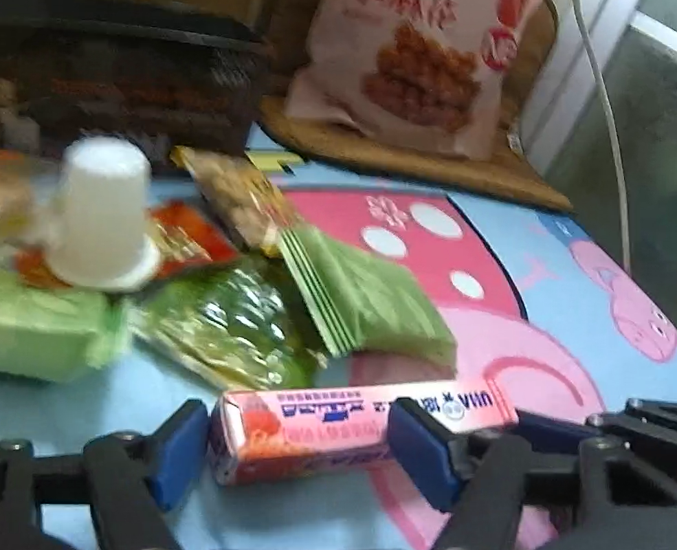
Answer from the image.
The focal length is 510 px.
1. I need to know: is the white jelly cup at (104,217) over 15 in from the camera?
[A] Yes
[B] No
B
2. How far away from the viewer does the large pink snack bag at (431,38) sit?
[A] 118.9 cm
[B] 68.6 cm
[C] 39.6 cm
C
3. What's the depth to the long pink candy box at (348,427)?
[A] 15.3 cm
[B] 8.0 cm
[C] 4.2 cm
A
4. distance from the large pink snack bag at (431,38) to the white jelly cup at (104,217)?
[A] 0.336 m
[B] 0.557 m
A
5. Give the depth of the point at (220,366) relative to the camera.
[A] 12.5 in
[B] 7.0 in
B
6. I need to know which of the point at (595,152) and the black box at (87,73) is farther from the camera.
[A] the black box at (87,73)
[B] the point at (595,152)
B
